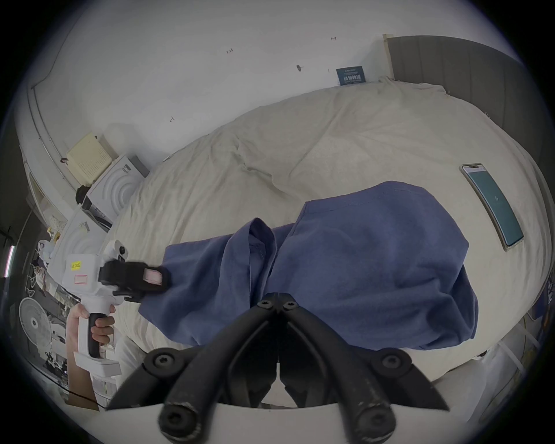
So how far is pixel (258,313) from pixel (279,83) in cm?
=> 114.7
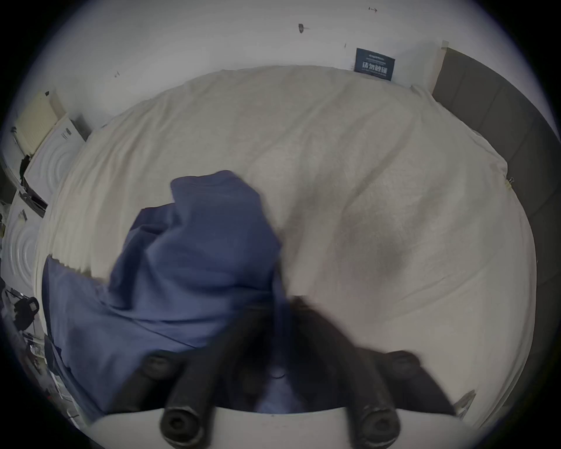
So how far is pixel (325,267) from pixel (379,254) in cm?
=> 4.7
